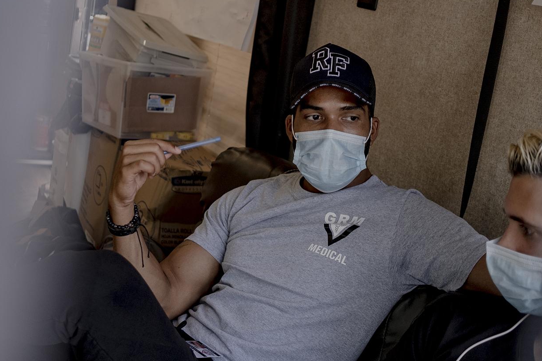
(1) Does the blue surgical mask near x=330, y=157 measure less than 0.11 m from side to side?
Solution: No
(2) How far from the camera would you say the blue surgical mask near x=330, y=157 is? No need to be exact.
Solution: 1.9 m
